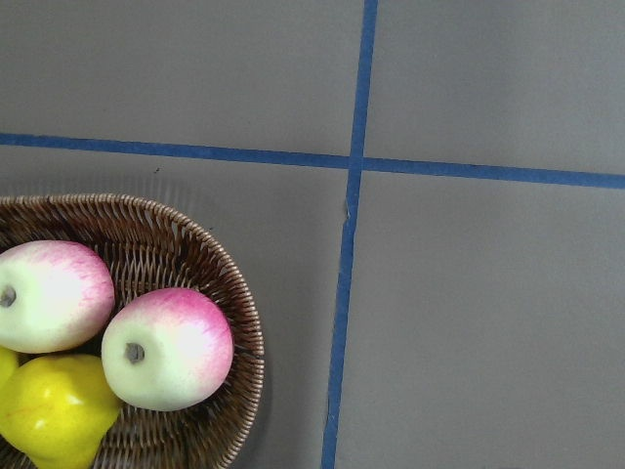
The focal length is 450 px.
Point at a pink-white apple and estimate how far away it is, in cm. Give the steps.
Position in the image: (168, 346)
Edges: (148, 293), (186, 406)
Span in pixels = sqrt((186 - 148)^2 + (406 - 293)^2) = 119 px
Physical span ≈ 7.6 cm
Distance from the camera = focal length * physical span / span in pixels = 450 * 7.6 / 119 = 28.7 cm
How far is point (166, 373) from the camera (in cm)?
27.5
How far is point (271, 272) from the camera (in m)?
0.354
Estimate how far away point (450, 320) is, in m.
0.341
